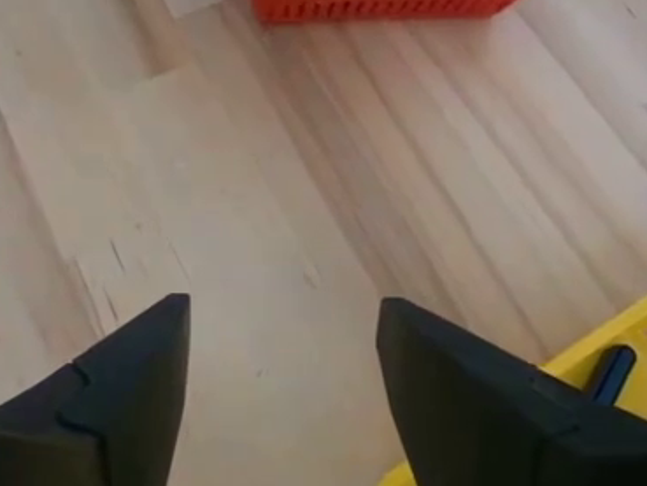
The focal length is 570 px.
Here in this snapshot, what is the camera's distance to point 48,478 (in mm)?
45

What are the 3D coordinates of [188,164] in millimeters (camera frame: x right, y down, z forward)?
(-60, -35, 246)

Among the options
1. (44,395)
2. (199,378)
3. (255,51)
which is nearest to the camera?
(44,395)

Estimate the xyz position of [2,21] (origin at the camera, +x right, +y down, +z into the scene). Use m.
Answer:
(-0.154, -0.106, 0.249)

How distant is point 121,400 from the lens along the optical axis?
63 mm

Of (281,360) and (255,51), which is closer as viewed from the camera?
(281,360)

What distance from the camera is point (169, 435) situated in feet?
0.283

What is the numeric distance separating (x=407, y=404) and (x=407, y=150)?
0.187 metres

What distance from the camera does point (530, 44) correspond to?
0.297 meters

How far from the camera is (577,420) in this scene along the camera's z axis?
0.066 m

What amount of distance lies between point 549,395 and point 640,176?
9.79 inches

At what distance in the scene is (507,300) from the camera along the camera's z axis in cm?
25.4

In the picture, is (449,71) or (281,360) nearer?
(281,360)

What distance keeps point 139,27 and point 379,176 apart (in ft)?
0.444

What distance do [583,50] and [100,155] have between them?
0.243m

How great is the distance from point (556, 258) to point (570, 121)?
7.0 cm

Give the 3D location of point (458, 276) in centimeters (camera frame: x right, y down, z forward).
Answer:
(5.6, 1.4, 25.4)

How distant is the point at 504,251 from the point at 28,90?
225mm

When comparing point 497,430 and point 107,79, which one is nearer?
point 497,430

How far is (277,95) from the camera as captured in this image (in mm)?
264

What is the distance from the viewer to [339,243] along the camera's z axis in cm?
24.8

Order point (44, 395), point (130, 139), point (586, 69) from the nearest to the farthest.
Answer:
point (44, 395), point (130, 139), point (586, 69)

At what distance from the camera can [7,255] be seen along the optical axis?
0.720ft
